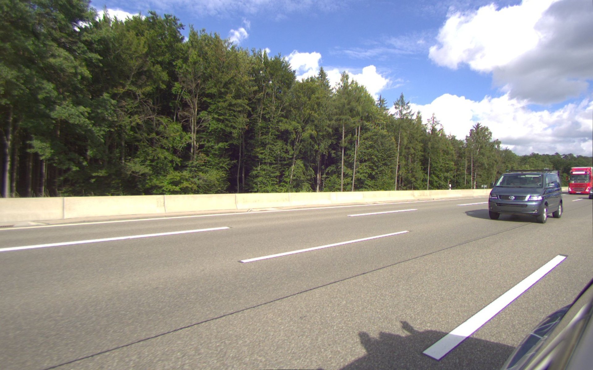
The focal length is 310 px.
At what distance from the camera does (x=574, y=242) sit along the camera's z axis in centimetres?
773

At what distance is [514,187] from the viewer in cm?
1241

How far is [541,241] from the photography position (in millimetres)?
7950

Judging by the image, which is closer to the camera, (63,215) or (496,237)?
(496,237)

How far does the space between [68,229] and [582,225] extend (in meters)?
17.2

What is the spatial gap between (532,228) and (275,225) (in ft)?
27.7

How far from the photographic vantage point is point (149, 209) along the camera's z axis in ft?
42.2

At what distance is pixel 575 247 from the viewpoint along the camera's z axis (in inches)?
280

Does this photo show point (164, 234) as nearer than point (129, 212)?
Yes

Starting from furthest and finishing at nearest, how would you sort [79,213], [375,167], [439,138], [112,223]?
1. [439,138]
2. [375,167]
3. [79,213]
4. [112,223]

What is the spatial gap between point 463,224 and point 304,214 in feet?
20.5

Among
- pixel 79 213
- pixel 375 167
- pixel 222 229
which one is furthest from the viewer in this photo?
pixel 375 167

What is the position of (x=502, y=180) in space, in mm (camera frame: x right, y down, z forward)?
(9226, -46, 13452)

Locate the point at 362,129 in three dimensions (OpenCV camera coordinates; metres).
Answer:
(16.91, -12.30, 74.53)

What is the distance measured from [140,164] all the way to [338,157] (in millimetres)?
44787

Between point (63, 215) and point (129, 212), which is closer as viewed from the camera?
point (63, 215)

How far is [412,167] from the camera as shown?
78756mm

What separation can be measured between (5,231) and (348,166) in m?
65.6

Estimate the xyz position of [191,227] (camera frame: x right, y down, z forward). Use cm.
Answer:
(-315, 138, 953)

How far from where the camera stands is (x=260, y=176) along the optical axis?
2029 inches

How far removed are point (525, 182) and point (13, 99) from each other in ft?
97.0

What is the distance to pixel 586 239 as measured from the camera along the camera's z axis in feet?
26.9

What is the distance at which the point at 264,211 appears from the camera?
14.8 metres
